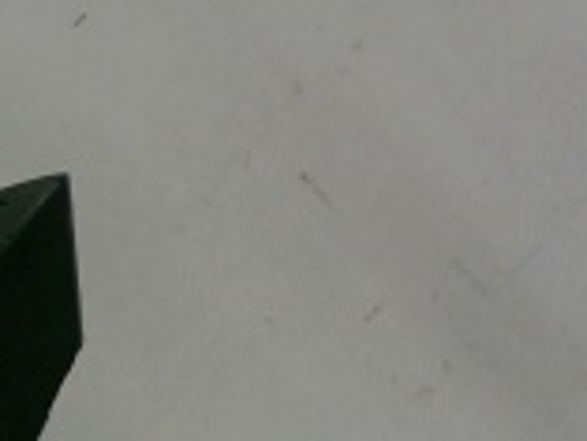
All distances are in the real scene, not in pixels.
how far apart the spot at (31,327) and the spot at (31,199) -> 0.015 m
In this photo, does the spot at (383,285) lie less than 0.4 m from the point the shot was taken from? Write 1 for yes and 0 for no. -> 1
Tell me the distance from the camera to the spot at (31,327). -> 0.089 m
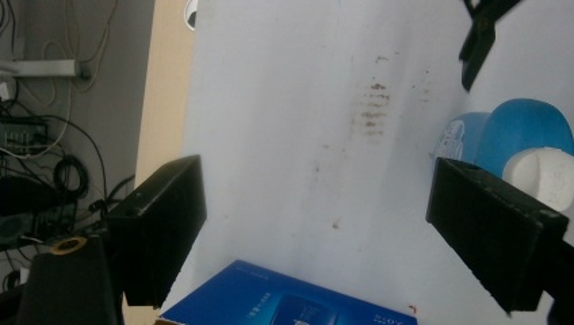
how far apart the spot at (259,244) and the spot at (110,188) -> 1.217 m
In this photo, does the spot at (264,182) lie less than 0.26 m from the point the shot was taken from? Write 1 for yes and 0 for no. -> 0
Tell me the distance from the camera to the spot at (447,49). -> 0.329 m
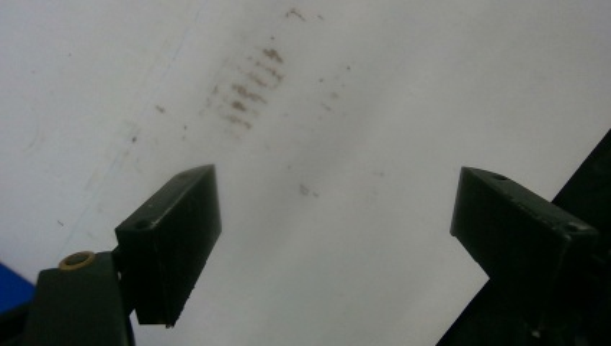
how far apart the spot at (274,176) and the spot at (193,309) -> 0.130 m
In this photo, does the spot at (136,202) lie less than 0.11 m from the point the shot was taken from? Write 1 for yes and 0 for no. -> 0
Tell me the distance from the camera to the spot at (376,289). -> 0.251 m
